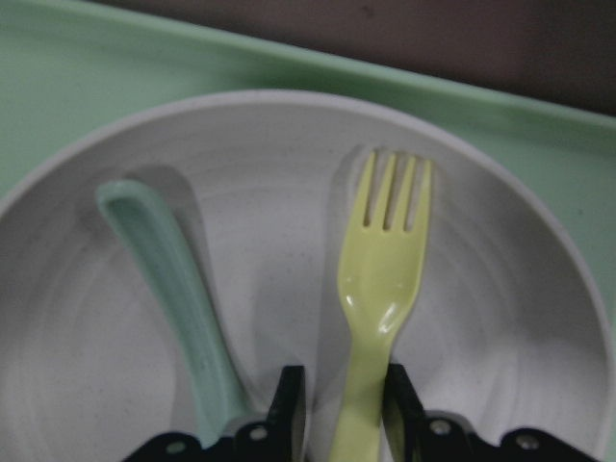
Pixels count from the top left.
Depth of the point at (284,438) from the viewer?
10.9 centimeters
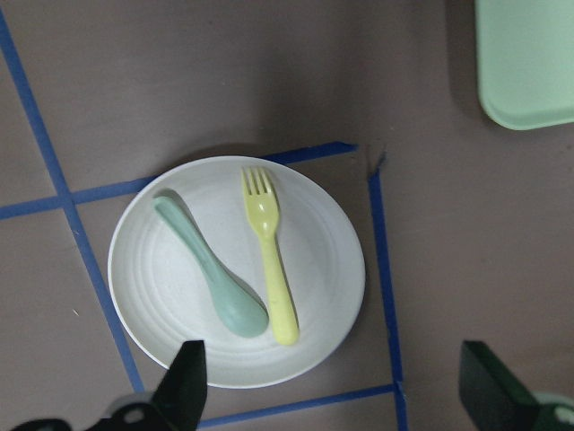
Depth of the point at (28,123) from the viewer?
30.6 centimeters
